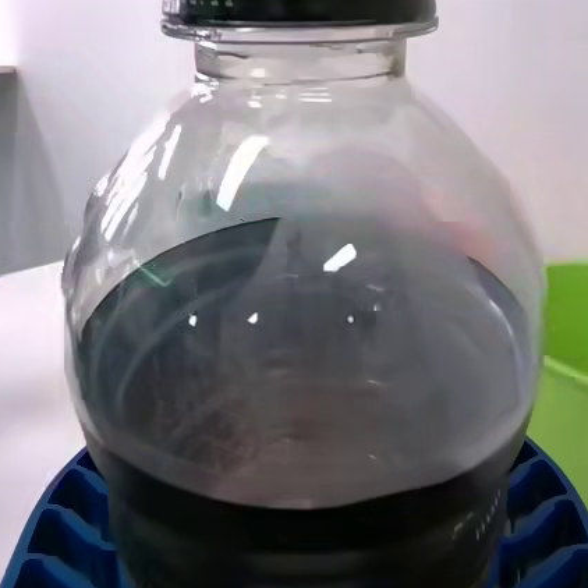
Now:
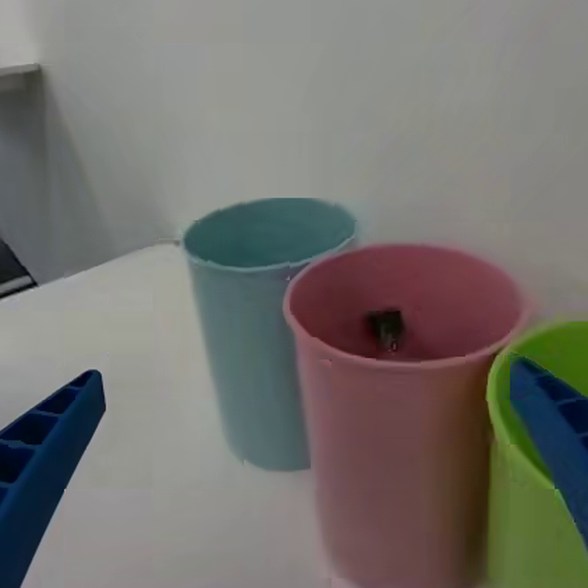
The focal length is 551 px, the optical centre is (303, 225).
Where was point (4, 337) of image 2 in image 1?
out of view
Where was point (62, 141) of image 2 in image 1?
[31, 144]
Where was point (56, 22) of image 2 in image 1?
[38, 24]
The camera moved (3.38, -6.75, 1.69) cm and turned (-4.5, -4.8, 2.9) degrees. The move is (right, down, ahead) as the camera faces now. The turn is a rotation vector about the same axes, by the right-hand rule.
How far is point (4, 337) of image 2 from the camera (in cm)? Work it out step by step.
Match in image 1: out of view, so can't triangulate
Depth ≈ 76.6 cm
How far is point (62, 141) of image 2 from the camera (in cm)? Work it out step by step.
Match in image 1: (31, 144)
Lens distortion: small
With the camera's turn undone = (31, 144) rotated by (4.5, 4.8, -2.9) degrees = (78, 116)
Disparity in y = 116 - 141 = -25 px
Pixels from centre = 116 - 225 = -109 px
Depth = (focal length × move down - pixels from centre × move ahead) / disparity = (551 × (-6.75) - (-109) × 1.69) / (-25) = (-3719.25 - (-184.21)) / (-25) = -3535.04 / (-25) = 141.4 cm
